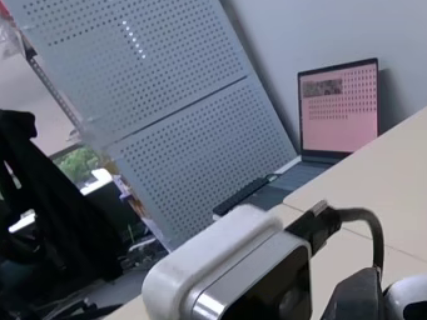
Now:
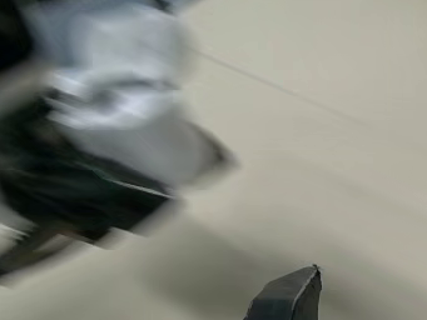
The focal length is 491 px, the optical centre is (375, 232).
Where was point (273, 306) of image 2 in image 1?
on the gripper
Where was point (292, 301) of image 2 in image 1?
on the gripper
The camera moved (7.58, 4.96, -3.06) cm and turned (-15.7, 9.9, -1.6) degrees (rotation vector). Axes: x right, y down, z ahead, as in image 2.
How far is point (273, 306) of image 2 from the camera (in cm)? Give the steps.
Same point in image 1: it moves with the camera, so can't triangulate
Depth ≈ 7.6 cm
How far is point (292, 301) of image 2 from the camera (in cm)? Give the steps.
Same point in image 1: it moves with the camera, so can't triangulate
Depth ≈ 7.7 cm
